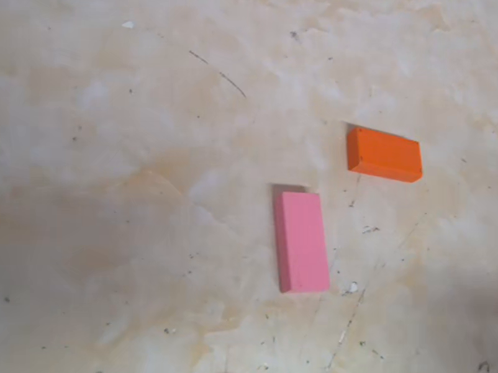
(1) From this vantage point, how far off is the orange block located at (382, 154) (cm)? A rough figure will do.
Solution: Around 32 cm.
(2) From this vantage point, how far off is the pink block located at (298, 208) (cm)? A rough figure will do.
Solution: Around 27 cm.
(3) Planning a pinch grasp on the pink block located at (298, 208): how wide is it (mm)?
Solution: 32 mm wide.
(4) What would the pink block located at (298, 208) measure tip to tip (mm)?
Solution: Best guess, 60 mm.
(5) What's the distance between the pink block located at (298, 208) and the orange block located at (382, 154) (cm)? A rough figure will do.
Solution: ~9 cm
